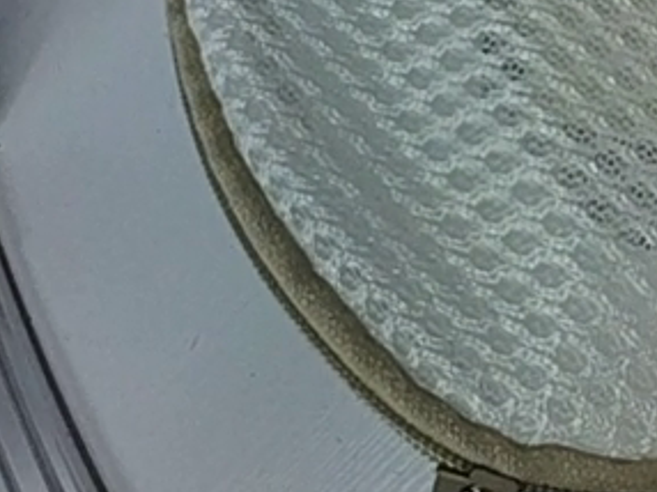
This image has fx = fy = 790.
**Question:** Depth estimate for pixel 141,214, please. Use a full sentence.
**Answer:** In camera coordinates, pixel 141,214 has a depth of 337 mm.

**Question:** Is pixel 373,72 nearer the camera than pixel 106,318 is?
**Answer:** Yes

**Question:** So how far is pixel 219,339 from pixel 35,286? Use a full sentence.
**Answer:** Taking depth into account, pixel 219,339 and pixel 35,286 are 126 mm apart.

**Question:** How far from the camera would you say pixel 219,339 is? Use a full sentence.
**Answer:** The z-distance from the camera to pixel 219,339 is 302 mm.

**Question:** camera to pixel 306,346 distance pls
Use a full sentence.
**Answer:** The camera is separated from pixel 306,346 by 278 mm.

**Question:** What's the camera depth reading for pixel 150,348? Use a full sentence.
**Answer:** Pixel 150,348 is at a depth of 322 mm.

